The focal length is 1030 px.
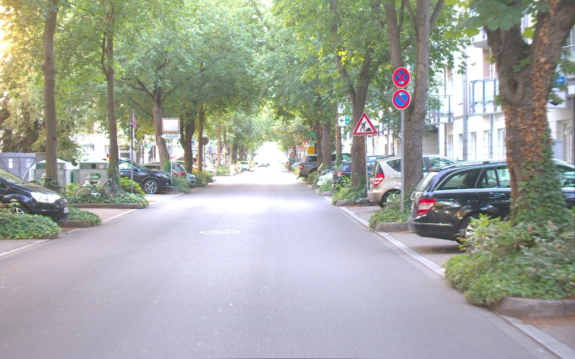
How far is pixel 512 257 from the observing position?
36.5 feet

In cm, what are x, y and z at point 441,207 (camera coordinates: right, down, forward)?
(245, 50, 1615)

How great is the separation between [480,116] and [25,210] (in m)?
28.9

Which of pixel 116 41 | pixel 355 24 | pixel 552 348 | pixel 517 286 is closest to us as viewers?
pixel 552 348

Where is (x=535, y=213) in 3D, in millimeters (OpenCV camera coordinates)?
(2649, 397, 10897)

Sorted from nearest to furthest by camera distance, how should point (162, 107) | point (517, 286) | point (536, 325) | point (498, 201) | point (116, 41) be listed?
point (536, 325)
point (517, 286)
point (498, 201)
point (116, 41)
point (162, 107)

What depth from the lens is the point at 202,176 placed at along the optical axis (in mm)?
61741

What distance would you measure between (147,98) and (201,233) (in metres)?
31.0

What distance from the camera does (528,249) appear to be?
1074 centimetres

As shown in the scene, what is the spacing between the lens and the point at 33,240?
65.9 feet

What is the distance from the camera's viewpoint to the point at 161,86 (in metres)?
52.7

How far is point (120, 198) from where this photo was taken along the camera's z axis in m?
34.1

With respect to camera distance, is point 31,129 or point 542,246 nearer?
point 542,246

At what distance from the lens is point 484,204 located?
16027mm

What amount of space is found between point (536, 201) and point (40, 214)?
527 inches

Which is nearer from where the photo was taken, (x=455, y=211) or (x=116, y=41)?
(x=455, y=211)

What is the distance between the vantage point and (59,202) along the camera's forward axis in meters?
22.0

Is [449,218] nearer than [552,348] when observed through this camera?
No

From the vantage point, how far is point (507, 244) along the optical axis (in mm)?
10682

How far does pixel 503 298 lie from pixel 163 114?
4223cm

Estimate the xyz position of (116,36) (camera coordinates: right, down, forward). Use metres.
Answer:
(-5.09, -4.14, 30.79)

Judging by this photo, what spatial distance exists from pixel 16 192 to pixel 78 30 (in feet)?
33.3

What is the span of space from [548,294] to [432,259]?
6122mm
